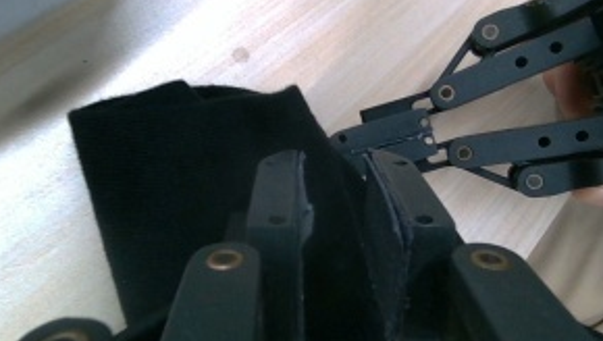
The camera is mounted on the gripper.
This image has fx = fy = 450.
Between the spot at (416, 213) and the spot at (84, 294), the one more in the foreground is the spot at (416, 213).
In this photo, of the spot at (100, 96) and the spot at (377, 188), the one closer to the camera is the spot at (377, 188).
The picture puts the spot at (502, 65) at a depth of 131 millimeters.
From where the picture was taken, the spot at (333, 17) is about 185 millimeters away.
